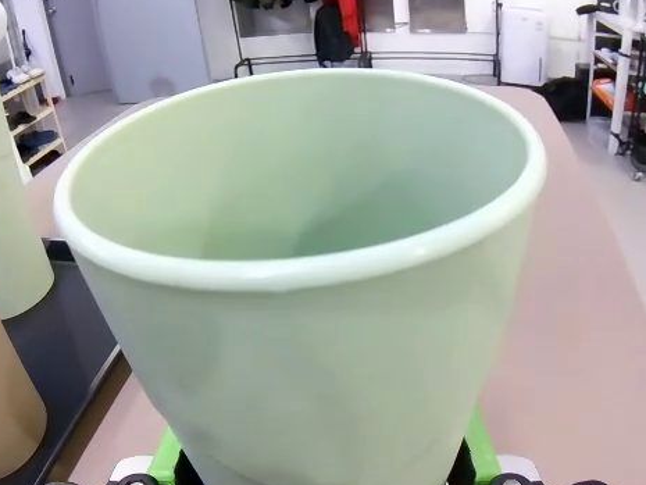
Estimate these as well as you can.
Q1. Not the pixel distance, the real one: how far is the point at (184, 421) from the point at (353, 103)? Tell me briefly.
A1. Straight line: 78mm.

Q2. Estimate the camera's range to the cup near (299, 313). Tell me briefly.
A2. Maybe 56mm.

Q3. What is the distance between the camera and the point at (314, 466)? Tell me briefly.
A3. 75mm from the camera.

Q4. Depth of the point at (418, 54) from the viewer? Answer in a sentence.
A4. The depth is 3661mm.

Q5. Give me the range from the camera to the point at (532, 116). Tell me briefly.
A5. Somewhere near 528mm.

